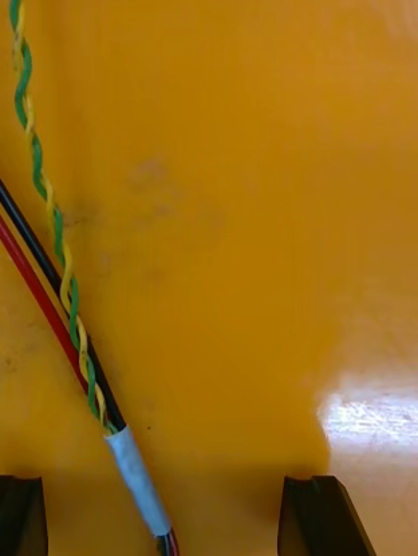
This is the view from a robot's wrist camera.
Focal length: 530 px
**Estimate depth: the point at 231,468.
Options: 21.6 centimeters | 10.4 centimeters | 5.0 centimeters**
10.4 centimeters

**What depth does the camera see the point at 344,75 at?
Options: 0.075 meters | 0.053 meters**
0.075 meters

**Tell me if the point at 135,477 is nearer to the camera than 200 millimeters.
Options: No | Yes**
Yes

